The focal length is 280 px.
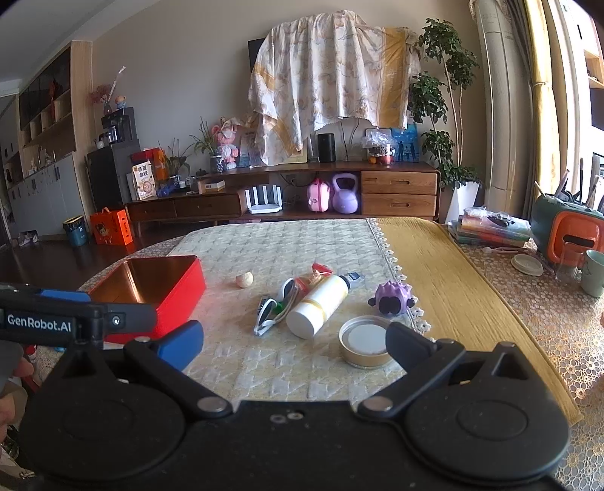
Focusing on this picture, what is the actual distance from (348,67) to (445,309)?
1.815 metres

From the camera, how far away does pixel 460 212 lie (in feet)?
5.337

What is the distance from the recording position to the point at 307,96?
1.724 metres

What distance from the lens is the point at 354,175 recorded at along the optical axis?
1.740 m

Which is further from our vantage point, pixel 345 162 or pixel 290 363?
pixel 345 162

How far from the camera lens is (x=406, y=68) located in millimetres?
1472

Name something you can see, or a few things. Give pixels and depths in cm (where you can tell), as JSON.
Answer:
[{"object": "mug", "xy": [595, 272]}, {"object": "round gold lid", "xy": [366, 342], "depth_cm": 32.6}, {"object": "empty red tin box", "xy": [159, 291]}, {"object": "green-orange container", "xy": [570, 230]}, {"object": "small cream ball", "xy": [244, 280], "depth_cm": 49.0}, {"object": "purple toy", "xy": [393, 298], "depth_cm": 37.0}]

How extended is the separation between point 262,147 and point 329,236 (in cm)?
148.8

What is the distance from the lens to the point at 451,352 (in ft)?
0.249

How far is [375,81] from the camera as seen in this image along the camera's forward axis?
5.196 ft

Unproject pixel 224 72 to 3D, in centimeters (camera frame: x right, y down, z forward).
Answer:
(-56.5, -145.6, 181.3)

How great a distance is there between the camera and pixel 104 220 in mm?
2115

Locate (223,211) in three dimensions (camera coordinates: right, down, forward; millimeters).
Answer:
(-540, -344, 2006)

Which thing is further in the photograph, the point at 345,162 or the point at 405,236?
the point at 345,162

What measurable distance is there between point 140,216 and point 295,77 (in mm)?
1700

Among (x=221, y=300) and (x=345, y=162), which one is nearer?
(x=221, y=300)

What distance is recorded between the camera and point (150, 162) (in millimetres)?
2193

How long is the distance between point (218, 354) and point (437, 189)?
1699 millimetres
